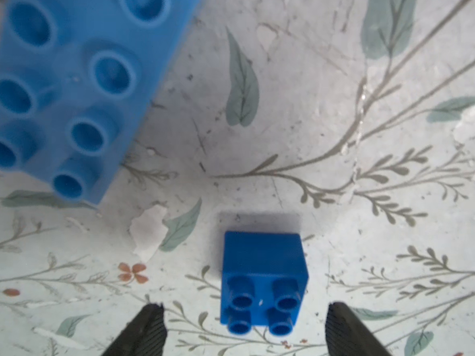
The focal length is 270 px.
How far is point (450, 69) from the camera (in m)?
0.076
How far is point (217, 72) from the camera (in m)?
0.076
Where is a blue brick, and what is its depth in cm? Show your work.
Location: (263, 261)
Opposite edges: (263, 326), (266, 233)
Apparent size = sqrt((266 - 263)**2 + (326 - 233)**2) = 93 px
Real size ~ 3.5 cm
Depth = focal length * real size / apparent size = 270 * 3.5 / 93 = 10.2 cm
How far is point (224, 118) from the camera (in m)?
0.083
